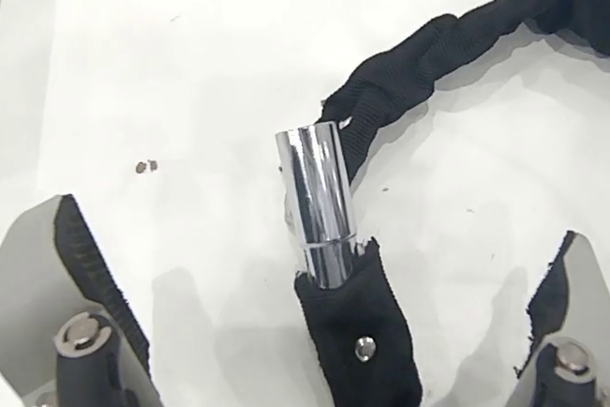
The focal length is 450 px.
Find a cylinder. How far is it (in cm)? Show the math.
Position in the image: (313, 172)
Edge pixels: (306, 127), (333, 287)
Size in pixels = sqrt((333 - 306)**2 + (287 - 127)**2) = 162 px
Physical size ~ 4.7 cm
Distance from the camera = focal length * physical size / size in pixels = 450 * 4.7 / 162 = 13.1 cm
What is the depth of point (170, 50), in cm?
19.9
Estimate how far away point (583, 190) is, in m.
0.155
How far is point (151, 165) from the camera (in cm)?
17.9
